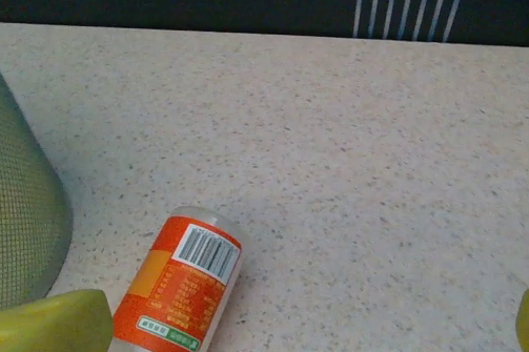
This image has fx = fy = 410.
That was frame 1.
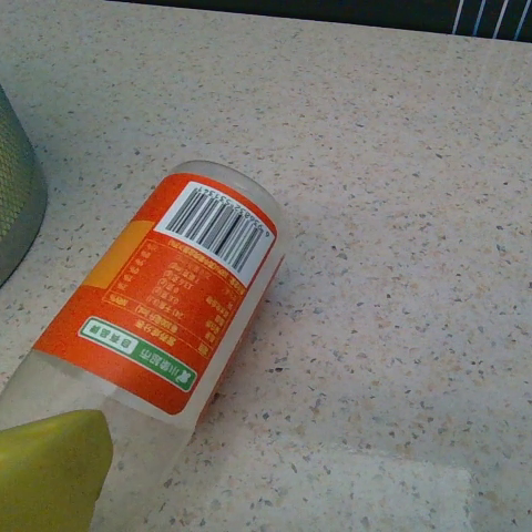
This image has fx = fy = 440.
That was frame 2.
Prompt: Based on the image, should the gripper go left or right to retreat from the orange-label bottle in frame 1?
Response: right

